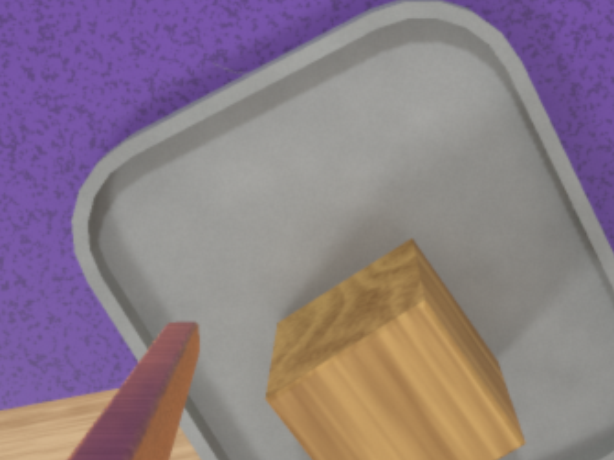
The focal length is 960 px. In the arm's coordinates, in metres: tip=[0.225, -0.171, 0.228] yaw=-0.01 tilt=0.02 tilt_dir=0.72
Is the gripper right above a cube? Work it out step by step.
Cube: at (391, 389)
Going straight down, the gripper lands at: (457, 124)
Error right in the picture ≈ -0.020 m
Error up in the picture ≈ -0.057 m
Picture right, in the arm's axes = (cos(yaw), sin(yaw)) = (cos(-0.01), sin(-0.01)) = (1.000, -0.010)
Picture up, in the arm's axes = (-sin(yaw), cos(yaw)) = (0.010, 1.000)
Move = error right * picture right + error up * picture up = -0.020 * (1.000, -0.010) + (-0.057) * (0.010, 1.000) = (-0.021, -0.057) m
Goal = tip + move = (0.225, -0.171) + (-0.021, -0.057) = (0.204, -0.228) m
Distance to move = sqrt((-0.021)^2 + (-0.057)^2) = 0.061 m
Lined up (within 0.02 m)? 0.061 >= 0.02, so no
